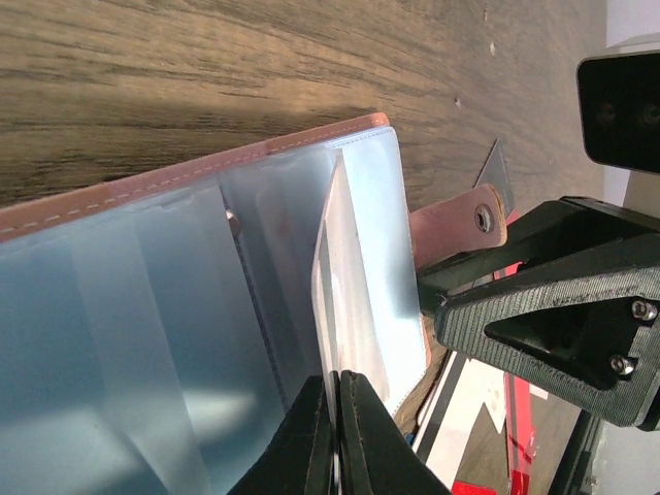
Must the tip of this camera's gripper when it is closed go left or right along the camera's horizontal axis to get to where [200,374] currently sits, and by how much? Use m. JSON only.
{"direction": "left", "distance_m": 0.027}

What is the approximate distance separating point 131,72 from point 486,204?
0.369ft

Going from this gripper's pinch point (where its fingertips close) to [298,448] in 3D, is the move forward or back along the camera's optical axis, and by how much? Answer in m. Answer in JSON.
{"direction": "back", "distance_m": 0.035}

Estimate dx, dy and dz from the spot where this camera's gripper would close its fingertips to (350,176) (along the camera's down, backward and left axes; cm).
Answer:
(-5.5, -1.8, -0.4)

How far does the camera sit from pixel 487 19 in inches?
8.79

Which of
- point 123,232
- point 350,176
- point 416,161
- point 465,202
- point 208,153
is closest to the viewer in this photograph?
point 123,232

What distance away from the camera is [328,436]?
69 millimetres

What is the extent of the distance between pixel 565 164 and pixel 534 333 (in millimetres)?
304

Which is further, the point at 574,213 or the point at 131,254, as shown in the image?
the point at 574,213

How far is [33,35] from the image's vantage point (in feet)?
0.217

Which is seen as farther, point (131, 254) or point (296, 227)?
point (296, 227)

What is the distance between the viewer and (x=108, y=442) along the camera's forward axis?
68 mm

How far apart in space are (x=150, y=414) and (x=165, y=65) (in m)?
0.069

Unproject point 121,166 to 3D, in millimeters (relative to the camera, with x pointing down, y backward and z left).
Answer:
(-16, -78, 41)

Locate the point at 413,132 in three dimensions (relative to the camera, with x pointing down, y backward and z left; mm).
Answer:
(-48, -163, -32)

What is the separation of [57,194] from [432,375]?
161 millimetres

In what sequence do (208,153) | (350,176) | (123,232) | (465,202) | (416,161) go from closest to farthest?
(123,232) < (208,153) < (350,176) < (465,202) < (416,161)

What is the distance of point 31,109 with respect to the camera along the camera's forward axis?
0.217 feet

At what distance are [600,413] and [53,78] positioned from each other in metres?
0.179

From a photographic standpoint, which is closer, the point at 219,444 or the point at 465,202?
the point at 219,444

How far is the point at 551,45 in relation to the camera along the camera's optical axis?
13.21 inches

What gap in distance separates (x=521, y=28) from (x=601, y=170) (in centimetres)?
41.8

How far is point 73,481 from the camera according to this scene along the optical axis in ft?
0.211

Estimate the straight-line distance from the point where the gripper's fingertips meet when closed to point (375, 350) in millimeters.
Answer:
31

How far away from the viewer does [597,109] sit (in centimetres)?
15.5

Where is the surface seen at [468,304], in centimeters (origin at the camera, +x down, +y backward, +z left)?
(1.7, -13.1, -4.4)

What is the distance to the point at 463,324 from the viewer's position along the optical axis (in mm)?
133
